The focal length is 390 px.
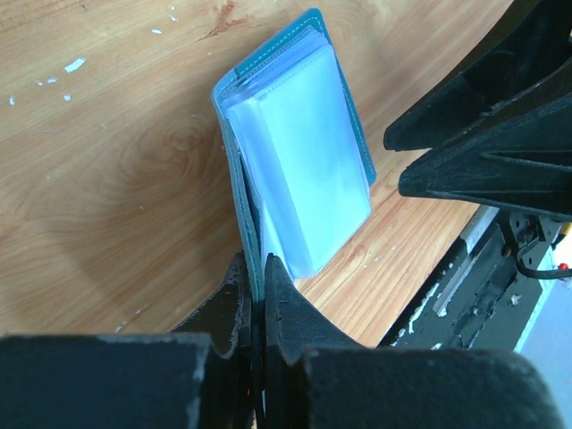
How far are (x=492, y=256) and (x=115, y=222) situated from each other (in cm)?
30.2

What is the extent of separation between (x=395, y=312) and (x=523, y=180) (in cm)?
11.5

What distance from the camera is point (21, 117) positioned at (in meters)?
0.13

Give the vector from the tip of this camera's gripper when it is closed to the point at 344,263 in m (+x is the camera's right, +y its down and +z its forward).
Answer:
(0.044, 0.009, 0.078)

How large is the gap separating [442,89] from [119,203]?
0.16 meters

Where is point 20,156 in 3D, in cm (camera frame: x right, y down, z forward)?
(-9.5, -2.1, 13.1)

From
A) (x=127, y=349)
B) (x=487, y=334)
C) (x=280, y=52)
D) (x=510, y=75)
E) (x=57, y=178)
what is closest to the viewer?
(x=127, y=349)

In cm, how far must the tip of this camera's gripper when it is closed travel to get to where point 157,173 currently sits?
5.9

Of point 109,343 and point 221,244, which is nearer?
point 109,343

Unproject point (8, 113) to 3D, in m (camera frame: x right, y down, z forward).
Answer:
(-0.098, -0.035, 0.129)

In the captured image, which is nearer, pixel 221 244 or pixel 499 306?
pixel 221 244

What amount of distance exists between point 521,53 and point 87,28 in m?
0.19

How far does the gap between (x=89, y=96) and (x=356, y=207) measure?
0.13 metres

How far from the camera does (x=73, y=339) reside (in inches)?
1.31

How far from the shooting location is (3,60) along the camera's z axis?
0.423 ft

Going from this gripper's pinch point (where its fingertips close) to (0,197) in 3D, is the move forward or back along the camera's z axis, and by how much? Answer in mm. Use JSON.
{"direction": "back", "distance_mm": 21}

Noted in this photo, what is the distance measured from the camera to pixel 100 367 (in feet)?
0.10

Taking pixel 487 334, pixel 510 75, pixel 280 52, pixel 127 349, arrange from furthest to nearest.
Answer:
pixel 487 334 > pixel 510 75 > pixel 280 52 > pixel 127 349

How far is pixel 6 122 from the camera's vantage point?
0.424 ft

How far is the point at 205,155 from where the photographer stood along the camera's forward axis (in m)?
0.17

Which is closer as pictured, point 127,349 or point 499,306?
point 127,349

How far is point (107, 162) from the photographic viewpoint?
0.490ft

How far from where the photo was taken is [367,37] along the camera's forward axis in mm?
243

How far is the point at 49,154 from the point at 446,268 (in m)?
0.26

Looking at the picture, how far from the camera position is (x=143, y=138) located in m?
0.16

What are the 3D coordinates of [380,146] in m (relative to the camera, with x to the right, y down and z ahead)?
(0.059, -0.043, 0.247)

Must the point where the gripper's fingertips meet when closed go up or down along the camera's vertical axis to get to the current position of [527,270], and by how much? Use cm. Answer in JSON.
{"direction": "down", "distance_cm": 2.6}
